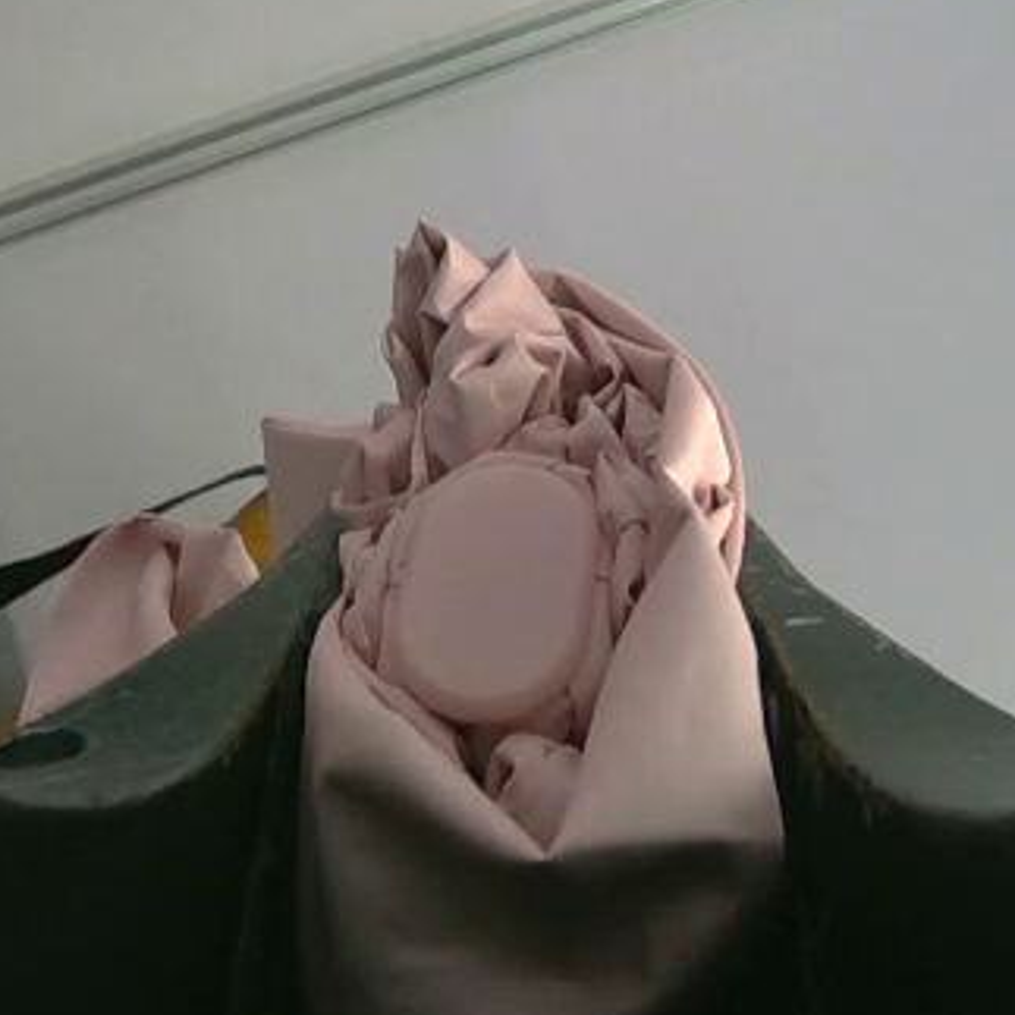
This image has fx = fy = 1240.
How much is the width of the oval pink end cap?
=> The physical width of the oval pink end cap comes out to 0.7 inches.
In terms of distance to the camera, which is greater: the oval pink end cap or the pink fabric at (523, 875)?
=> Between the oval pink end cap and the pink fabric at (523, 875), the more distant from the lens is the oval pink end cap.
